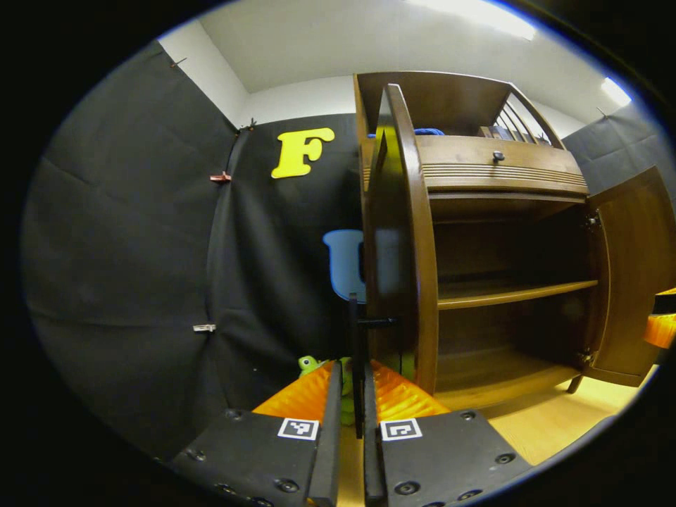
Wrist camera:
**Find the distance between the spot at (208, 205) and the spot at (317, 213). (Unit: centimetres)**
My estimate is 48.9 centimetres.

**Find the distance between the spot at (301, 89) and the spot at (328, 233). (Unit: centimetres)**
My estimate is 120.1 centimetres.

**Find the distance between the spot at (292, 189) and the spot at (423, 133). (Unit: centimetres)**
My estimate is 61.6 centimetres.

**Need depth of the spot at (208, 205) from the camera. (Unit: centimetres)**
Looks like 84.5 centimetres.

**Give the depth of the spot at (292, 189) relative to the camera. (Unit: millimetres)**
913 millimetres.

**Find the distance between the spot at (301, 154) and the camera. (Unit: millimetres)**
The camera is 938 millimetres from the spot at (301, 154).

